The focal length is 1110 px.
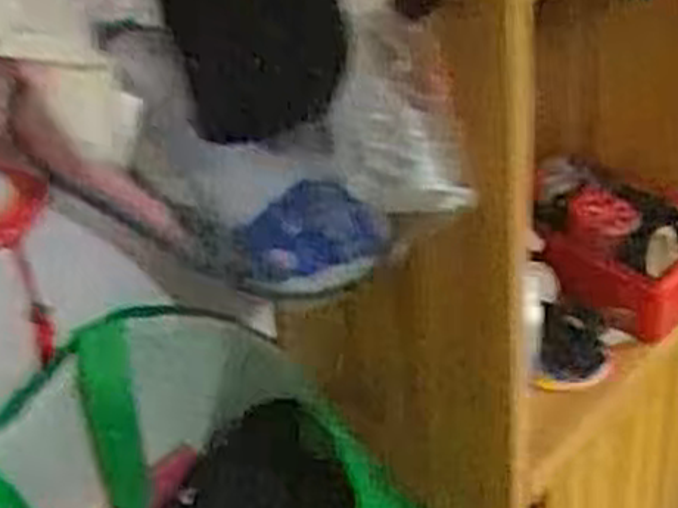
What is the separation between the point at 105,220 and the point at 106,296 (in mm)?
79

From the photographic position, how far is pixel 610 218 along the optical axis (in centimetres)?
97.6

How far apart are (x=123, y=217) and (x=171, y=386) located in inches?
6.03

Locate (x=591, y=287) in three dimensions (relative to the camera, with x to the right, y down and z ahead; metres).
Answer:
(0.225, 0.030, 0.975)

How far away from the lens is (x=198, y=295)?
2.660 feet

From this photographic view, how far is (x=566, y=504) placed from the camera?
3.084ft

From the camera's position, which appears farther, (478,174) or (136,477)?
(136,477)

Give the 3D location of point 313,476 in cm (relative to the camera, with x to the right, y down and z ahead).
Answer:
(-1.8, 17.3, 87.8)

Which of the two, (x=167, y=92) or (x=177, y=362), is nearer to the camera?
(x=167, y=92)

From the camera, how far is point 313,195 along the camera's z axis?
717 millimetres

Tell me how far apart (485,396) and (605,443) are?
13.5 cm

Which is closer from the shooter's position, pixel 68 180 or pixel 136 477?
pixel 68 180

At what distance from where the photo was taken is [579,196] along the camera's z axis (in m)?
1.00

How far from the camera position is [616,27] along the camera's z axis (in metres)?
0.92

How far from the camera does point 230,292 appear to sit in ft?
2.62

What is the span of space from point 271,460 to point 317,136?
0.30 m

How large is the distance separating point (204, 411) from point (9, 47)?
35.2 centimetres

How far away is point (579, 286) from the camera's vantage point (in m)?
0.99

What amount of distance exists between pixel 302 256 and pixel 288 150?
87 millimetres

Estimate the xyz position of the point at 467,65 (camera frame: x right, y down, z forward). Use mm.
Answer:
(76, -110, 654)

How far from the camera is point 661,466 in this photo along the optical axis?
1.10m
